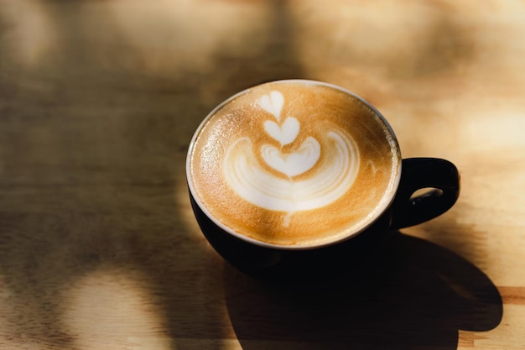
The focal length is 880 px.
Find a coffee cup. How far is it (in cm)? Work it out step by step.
Location: (307, 180)
Opposite edges: (186, 170), (458, 193)
Size in pixels = sqrt((458 - 186)**2 + (193 - 170)**2) = 273 px
True size ~ 12.4 cm
Distance = focal length * true size / size in pixels = 880 * 12.4 / 273 = 40.0 cm
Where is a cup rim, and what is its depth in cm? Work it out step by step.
Location: (298, 247)
Opposite edges: (187, 171), (400, 173)
Size in pixels = sqrt((400 - 187)**2 + (173 - 171)**2) = 213 px
True size ~ 9.3 cm
Distance = focal length * true size / size in pixels = 880 * 9.3 / 213 = 38.4 cm
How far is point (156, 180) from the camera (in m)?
0.47
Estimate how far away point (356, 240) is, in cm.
38.0
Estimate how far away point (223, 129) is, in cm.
42.0
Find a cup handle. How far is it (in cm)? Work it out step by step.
Location: (428, 200)
Opposite edges: (392, 228), (449, 162)
Size in pixels = sqrt((449 - 392)**2 + (228 - 162)**2) = 87 px
True size ~ 4.0 cm
Distance = focal length * true size / size in pixels = 880 * 4.0 / 87 = 40.5 cm
